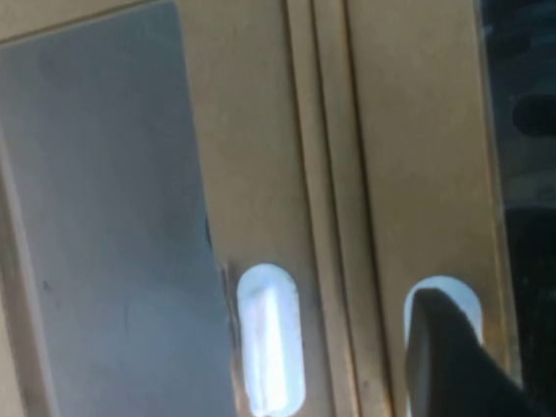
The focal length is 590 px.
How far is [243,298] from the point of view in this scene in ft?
0.474

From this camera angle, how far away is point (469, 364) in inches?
3.33

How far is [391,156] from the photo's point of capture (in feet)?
0.413

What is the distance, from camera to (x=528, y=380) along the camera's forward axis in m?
0.117

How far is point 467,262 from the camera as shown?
0.122 meters

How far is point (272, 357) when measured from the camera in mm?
142

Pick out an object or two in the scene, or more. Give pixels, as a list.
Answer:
- grey window (108, 241)

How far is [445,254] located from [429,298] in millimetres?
17

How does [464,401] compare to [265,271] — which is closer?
[464,401]

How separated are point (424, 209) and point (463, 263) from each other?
13 millimetres

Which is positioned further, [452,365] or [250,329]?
[250,329]

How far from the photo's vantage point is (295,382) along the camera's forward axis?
0.470ft

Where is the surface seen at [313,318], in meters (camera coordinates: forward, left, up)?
(0.140, -0.008, -0.026)

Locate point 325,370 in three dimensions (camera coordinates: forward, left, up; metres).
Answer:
(0.141, -0.011, -0.038)

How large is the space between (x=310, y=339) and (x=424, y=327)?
4.0cm

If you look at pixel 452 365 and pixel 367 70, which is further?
pixel 367 70

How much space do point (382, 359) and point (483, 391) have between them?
57 mm

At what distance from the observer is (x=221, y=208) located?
0.478 ft
